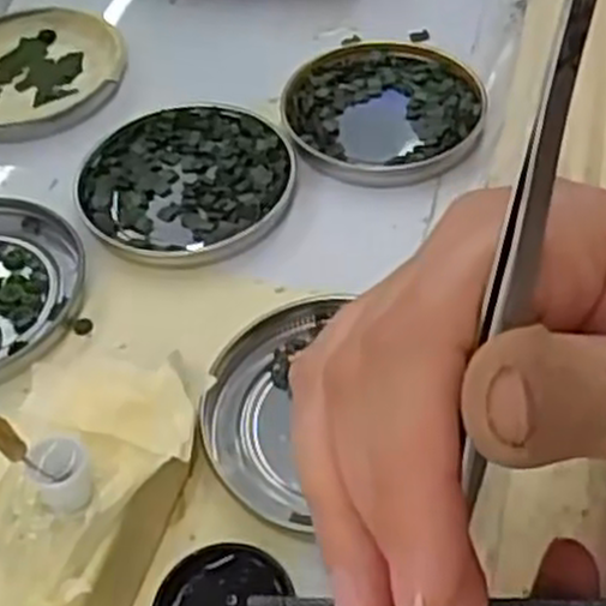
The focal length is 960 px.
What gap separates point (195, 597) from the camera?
0.26 meters

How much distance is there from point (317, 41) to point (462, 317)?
288 mm

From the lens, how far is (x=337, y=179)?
0.35 meters

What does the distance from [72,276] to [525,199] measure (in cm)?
21.3

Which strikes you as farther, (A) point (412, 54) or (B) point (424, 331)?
(A) point (412, 54)

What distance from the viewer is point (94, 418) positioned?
0.26 m

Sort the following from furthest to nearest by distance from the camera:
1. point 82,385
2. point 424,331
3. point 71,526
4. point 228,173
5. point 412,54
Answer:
point 412,54 → point 228,173 → point 82,385 → point 71,526 → point 424,331

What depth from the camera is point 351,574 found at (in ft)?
0.58

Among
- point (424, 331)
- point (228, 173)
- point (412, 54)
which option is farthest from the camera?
point (412, 54)

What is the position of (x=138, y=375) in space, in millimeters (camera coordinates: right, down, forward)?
(-45, 19, 266)

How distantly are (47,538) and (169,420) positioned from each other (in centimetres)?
4.0

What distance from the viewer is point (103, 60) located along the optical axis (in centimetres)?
40.9

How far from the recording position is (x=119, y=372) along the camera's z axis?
26.7 cm

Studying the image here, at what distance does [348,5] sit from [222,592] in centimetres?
27.9

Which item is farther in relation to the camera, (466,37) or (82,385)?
(466,37)

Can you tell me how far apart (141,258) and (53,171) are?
65mm

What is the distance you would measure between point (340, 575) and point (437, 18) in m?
0.30

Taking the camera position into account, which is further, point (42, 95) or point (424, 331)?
point (42, 95)

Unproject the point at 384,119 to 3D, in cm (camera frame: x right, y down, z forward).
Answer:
(3.3, -7.3, 37.6)

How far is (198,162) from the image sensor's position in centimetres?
36.5

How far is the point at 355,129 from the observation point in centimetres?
37.3

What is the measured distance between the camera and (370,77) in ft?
1.28

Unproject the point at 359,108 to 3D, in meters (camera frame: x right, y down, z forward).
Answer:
(0.023, -0.079, 0.381)
